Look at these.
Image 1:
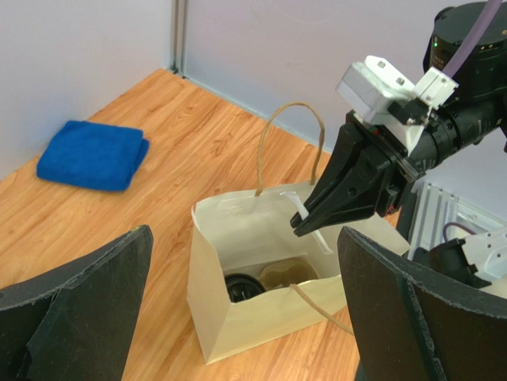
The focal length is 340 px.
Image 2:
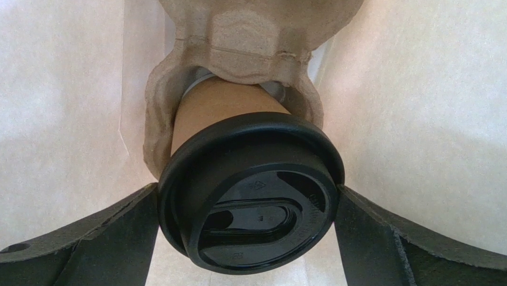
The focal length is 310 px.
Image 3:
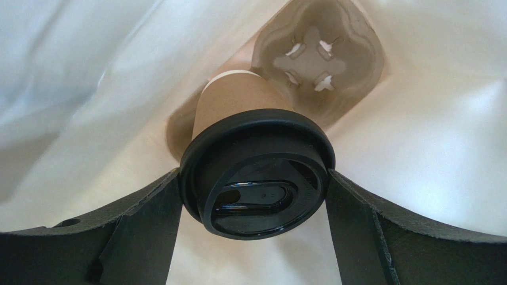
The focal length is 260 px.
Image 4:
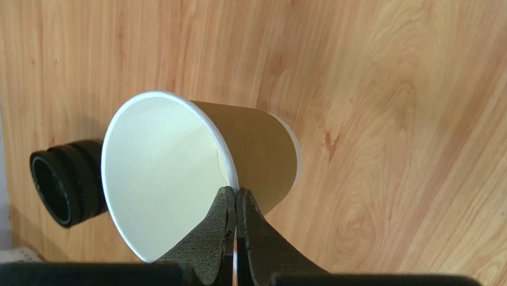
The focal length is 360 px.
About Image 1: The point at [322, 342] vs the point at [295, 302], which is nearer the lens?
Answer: The point at [295, 302]
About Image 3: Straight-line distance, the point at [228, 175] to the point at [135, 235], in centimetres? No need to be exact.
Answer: Around 4 centimeters
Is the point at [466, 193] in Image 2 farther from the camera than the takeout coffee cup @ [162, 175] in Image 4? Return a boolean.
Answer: True
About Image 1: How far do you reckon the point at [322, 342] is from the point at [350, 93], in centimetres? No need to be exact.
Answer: Around 46 centimeters
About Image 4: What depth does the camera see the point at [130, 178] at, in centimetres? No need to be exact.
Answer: Around 19 centimeters
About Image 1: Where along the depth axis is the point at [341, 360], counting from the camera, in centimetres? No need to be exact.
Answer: Around 55 centimeters
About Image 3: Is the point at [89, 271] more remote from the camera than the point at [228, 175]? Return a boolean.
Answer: False
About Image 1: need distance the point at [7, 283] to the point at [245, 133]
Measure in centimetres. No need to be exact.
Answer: Around 55 centimeters
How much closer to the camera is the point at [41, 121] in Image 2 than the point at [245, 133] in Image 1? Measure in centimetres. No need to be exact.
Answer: 59 centimeters
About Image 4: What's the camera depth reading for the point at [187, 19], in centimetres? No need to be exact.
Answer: Around 32 centimeters
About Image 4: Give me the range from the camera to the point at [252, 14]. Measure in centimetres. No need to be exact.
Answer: Around 29 centimeters
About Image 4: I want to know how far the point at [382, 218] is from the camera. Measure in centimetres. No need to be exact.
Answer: Around 27 centimeters
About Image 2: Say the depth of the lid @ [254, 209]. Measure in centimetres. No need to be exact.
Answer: Around 13 centimeters
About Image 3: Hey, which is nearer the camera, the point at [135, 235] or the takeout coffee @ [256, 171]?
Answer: The point at [135, 235]
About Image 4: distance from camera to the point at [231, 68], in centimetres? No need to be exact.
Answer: Around 31 centimeters
